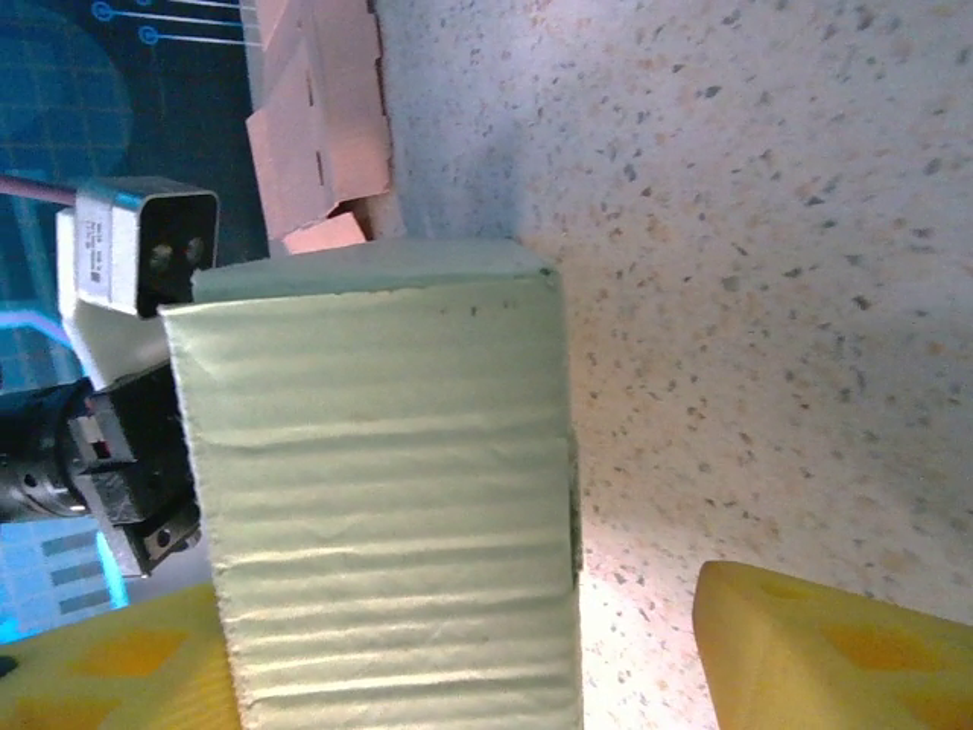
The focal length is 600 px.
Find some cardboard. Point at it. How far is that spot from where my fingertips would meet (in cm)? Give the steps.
Where the fingertips would meet: pixel (497, 592), depth ≈ 9.3 cm
Cardboard: pixel (373, 391), depth ≈ 6.0 cm
Forward = object depth - fingertip depth = 6.0 - 9.3 = -3.3 cm
Right of the fingertips ≈ -1.3 cm
Down from the fingertips ≈ -3.3 cm
Total distance = √(forward² + right² + down²) = √((-3.3)² + (-1.3)² + (-3.3)²) = 4.8 cm
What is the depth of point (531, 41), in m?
0.173
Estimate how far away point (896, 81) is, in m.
0.091
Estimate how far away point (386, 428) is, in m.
0.061
